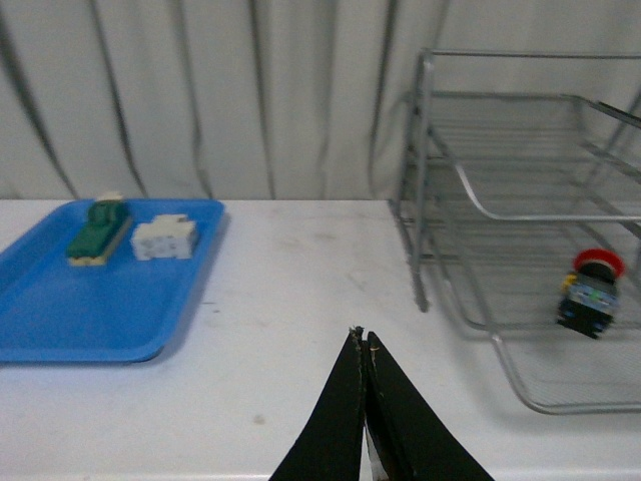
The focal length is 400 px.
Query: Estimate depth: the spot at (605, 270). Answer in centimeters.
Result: 33.3cm from the camera.
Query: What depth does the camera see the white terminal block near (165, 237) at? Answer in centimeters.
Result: It's 55.0cm away.
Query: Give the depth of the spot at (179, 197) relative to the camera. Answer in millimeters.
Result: About 700mm from the camera.
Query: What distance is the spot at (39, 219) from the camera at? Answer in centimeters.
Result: Somewhere near 65.0cm.
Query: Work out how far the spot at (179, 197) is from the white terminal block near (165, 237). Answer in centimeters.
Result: Straight line: 17.1cm.
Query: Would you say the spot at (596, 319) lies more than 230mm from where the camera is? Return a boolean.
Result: true
